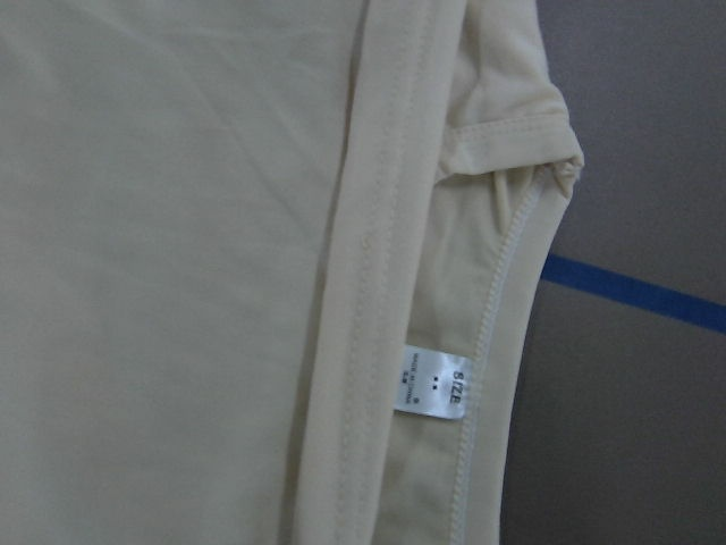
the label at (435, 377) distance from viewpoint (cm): 17
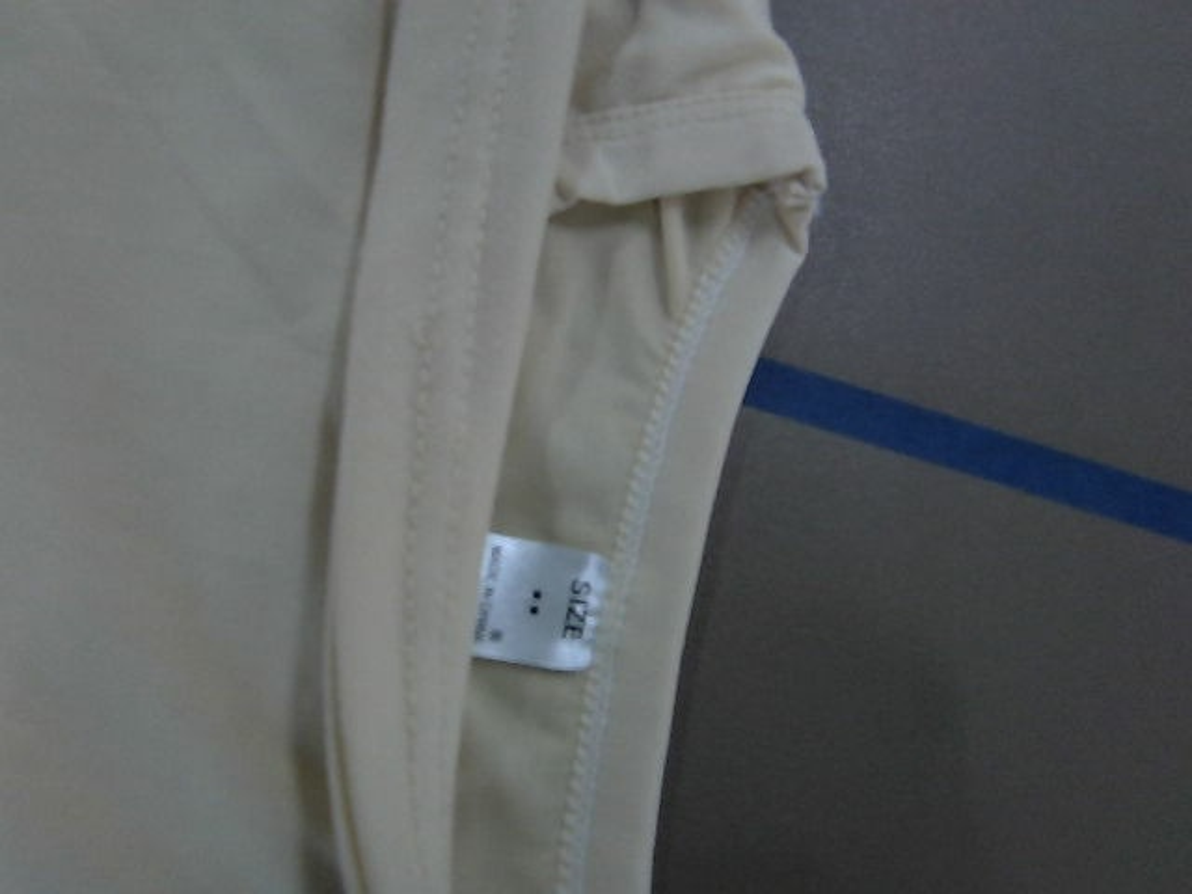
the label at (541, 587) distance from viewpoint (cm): 15
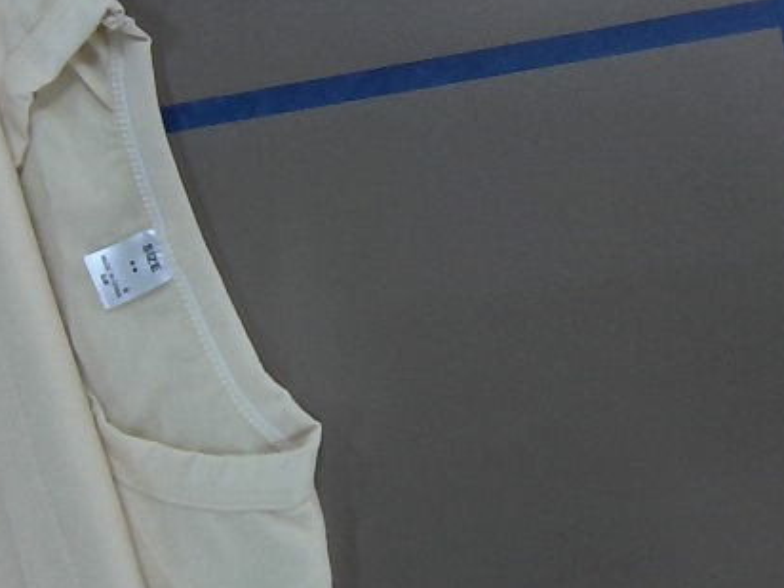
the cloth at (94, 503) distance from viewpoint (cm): 30
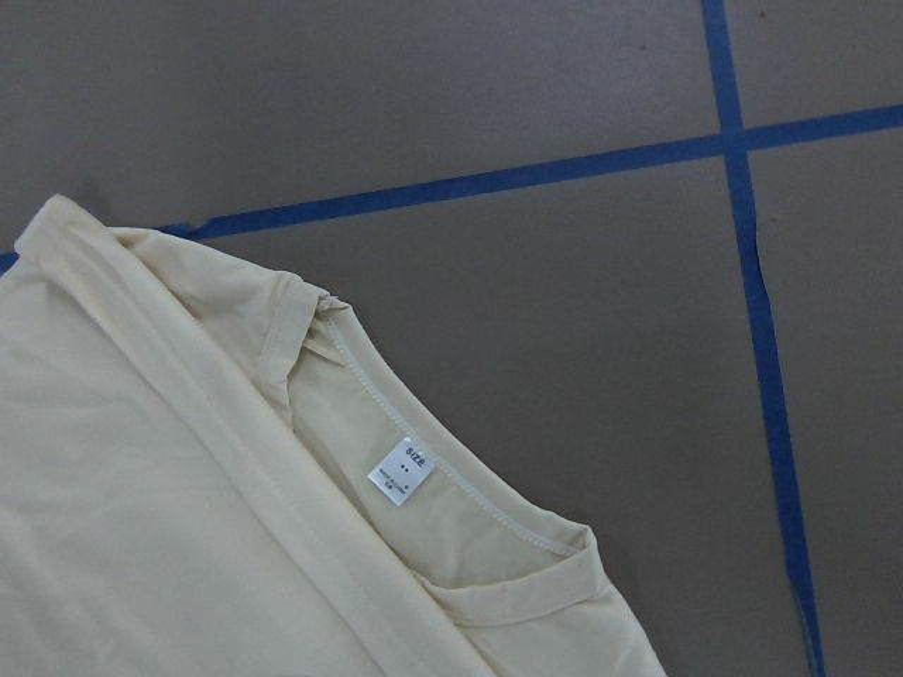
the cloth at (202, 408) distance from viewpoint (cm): 31
